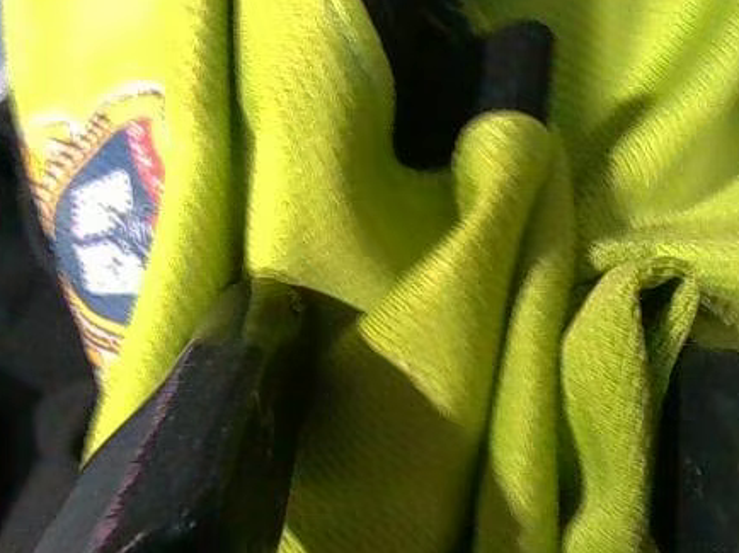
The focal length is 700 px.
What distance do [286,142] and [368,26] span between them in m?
0.018

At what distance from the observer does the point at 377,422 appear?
0.278ft

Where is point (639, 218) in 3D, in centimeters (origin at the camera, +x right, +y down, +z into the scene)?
(3.7, -0.8, 9.3)

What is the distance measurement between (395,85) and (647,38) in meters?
0.038

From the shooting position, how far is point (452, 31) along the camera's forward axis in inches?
3.87

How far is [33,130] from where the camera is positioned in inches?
5.01

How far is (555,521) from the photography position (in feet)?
0.254

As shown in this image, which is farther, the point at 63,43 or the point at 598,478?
the point at 63,43

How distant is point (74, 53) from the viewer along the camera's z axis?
12.1 cm

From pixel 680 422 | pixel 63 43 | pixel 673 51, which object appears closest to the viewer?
pixel 680 422

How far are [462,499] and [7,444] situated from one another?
17.9cm

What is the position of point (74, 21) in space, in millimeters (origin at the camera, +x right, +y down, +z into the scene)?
(-51, -44, 124)

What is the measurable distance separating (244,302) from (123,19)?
0.178 feet

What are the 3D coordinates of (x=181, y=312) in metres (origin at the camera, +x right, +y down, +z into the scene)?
(-0.025, 0.005, 0.094)

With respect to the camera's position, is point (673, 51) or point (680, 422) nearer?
point (680, 422)

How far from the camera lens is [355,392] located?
86mm

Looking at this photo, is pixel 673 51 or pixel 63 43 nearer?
pixel 673 51

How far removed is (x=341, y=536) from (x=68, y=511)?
0.109 feet

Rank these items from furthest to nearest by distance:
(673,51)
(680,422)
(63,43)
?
(63,43), (673,51), (680,422)

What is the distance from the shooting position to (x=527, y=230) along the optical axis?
86 mm

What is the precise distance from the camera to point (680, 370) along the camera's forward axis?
0.242ft

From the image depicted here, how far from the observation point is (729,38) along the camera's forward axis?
0.301 feet

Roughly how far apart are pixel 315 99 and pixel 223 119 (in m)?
0.014
